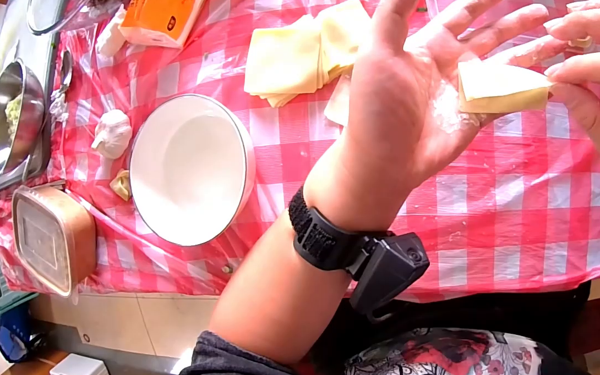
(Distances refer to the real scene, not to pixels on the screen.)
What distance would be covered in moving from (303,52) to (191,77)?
12.7 centimetres

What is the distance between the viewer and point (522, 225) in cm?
28.0

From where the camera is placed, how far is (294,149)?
326 mm

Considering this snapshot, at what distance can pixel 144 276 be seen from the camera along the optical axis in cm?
38.6

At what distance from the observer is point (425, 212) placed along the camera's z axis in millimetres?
303

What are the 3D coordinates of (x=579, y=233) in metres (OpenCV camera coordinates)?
(0.292, 0.041, 0.266)

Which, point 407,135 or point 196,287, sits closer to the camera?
point 407,135

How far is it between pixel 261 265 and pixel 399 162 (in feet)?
0.449

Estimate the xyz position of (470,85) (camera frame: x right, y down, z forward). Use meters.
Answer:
(0.100, -0.067, 0.184)

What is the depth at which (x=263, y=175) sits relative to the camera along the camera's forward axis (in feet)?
1.099

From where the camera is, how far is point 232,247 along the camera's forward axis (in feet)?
1.155

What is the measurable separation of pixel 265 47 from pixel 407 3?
0.173 metres

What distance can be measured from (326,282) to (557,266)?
0.827ft

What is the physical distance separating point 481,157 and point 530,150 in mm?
52

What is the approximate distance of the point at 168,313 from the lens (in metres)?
1.249

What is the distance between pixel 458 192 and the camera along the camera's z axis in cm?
29.4

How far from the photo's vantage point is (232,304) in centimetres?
28.4

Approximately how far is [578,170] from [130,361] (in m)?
1.846

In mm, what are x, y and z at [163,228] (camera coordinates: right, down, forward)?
(-126, 32, 289)
